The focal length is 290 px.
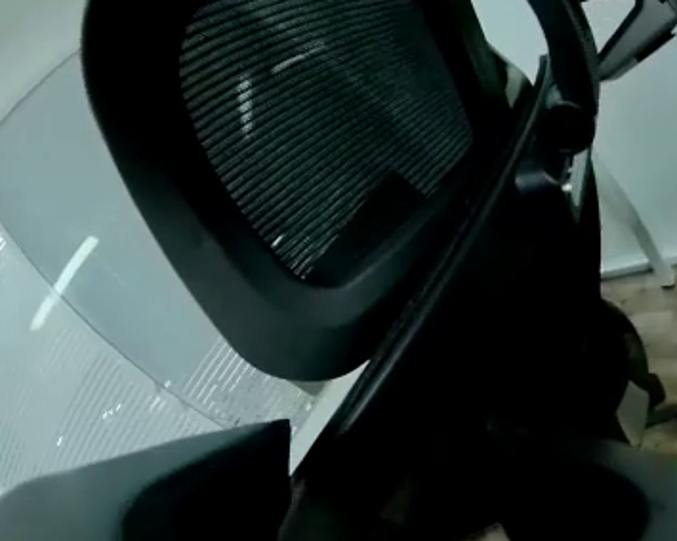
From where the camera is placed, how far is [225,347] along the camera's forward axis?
0.842m

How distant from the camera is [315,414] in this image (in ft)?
2.703

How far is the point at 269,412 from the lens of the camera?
0.841 m

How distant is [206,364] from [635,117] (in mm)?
1433

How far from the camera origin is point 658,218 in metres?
0.605

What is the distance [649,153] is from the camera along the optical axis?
51.5 centimetres

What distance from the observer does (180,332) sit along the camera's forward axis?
81.7 centimetres

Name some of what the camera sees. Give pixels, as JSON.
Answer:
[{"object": "mesh backrest", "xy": [317, 80]}]

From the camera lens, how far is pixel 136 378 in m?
0.761

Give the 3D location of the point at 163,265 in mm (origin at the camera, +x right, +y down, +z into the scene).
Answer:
(-532, -17, 834)

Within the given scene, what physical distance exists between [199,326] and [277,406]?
1.106 feet

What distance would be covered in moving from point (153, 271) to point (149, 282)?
3.6 cm

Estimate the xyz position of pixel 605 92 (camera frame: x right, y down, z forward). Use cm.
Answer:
(69.5, -50.6, 50.4)

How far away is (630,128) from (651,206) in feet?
0.991

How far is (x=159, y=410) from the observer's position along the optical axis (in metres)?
0.761
